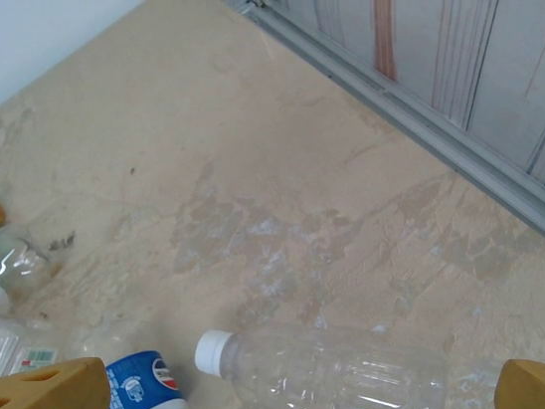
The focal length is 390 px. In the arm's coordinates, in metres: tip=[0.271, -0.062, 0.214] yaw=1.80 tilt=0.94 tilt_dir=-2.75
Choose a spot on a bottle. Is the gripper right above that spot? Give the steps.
Bottle: at (373, 395)
Spot straight below the gripper: (360, 407)
Gap right in the picture: about 0.008 m
Gap up in the picture: about 0.006 m
Picture right, in the arm's axes = (cos(yaw), sin(yaw)) = (cos(1.80), sin(1.80)) = (-0.227, 0.974)
Picture up, in the arm's axes = (-sin(yaw), cos(yaw)) = (-0.974, -0.227)
Move = gap right * picture right + gap up * picture up = 0.008 * (-0.227, 0.974) + 0.006 * (-0.974, -0.227) = (-0.008, 0.006) m
New position = tip + move = (0.271, -0.062) + (-0.008, 0.006) = (0.263, -0.056) m
Distance to move = sqrt((-0.008)^2 + 0.006^2) = 0.010 m
Lined up (within 0.02 m)? 0.010 < 0.02, so yes
